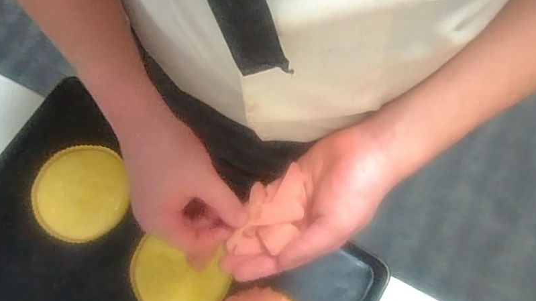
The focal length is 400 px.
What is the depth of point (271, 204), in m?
0.366
